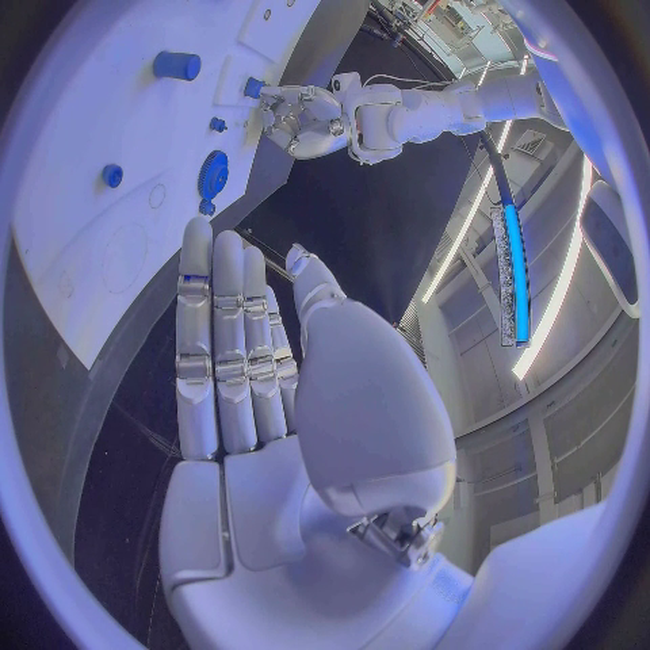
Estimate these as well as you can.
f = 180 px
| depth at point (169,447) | 48.4 cm |
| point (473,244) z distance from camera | 254.3 cm |
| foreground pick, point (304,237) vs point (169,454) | Point (169,454) |
